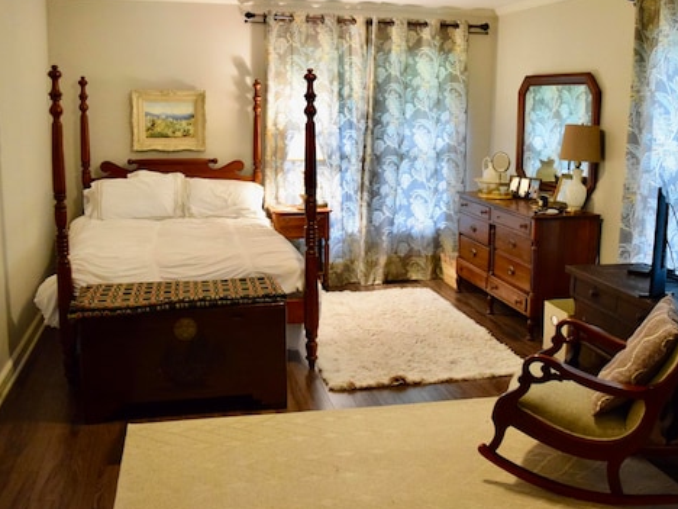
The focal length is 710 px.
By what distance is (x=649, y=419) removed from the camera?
8.74 feet

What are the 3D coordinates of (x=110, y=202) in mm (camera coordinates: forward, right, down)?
(5466, -1737, -400)

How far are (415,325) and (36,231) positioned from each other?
9.04 feet

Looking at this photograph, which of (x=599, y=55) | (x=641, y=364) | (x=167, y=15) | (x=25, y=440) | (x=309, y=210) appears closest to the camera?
(x=641, y=364)

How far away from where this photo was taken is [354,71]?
239 inches

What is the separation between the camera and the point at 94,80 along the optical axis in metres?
5.77

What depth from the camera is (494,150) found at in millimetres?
6493

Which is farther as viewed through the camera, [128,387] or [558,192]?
[558,192]

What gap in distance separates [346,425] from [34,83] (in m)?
3.33

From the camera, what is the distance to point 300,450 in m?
3.29

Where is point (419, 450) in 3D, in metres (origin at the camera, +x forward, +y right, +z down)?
(3.28, 0.37, 0.90)

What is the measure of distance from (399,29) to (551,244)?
2.46 metres

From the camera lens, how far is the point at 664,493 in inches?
114

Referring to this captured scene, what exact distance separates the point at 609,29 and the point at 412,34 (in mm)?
1931

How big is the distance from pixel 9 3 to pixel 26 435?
8.53 feet

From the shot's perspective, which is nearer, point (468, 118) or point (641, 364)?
point (641, 364)

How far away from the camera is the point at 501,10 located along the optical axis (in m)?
6.19

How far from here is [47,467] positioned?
3.15 metres

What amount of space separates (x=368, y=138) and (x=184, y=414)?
3282 millimetres

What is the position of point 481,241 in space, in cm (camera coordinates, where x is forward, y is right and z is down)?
(563, 114, -10)

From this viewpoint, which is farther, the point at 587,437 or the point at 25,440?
the point at 25,440

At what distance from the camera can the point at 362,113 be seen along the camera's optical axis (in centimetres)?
618

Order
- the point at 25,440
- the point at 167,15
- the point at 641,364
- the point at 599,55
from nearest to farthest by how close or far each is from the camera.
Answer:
the point at 641,364
the point at 25,440
the point at 599,55
the point at 167,15
